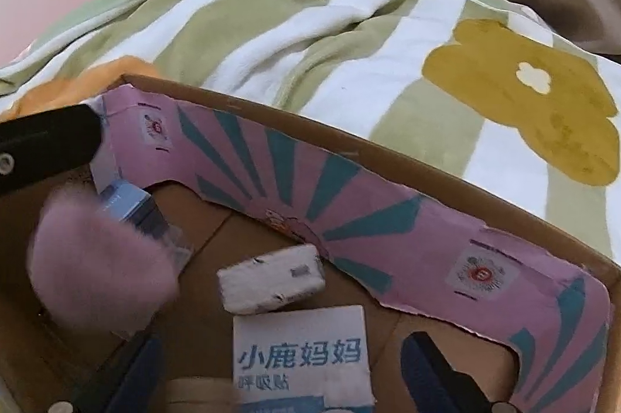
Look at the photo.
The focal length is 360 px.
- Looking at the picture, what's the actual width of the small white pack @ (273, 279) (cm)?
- 2.6 centimetres
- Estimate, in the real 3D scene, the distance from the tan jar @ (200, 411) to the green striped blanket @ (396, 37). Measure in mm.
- 428 millimetres
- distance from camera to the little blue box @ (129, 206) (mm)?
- 195 millimetres
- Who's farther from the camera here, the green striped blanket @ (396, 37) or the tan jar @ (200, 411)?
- the green striped blanket
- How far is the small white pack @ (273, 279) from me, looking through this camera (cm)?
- 16.2 centimetres
